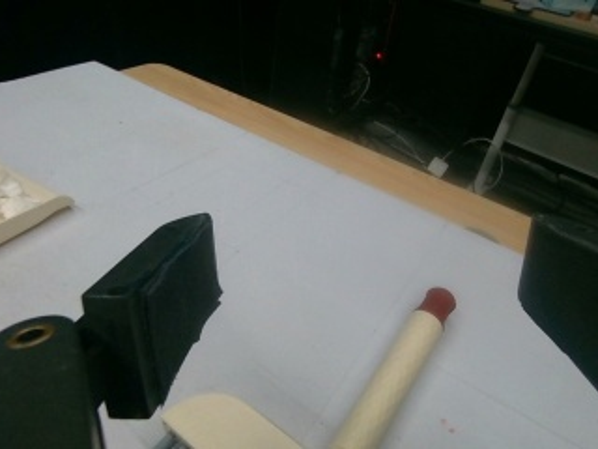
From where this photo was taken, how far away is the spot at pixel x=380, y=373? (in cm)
22.8cm
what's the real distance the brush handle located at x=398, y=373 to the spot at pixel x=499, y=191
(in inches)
66.3in
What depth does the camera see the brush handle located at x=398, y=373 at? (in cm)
22.6cm
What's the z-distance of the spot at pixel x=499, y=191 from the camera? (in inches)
66.3in
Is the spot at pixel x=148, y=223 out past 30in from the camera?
no
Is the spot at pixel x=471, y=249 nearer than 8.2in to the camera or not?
no
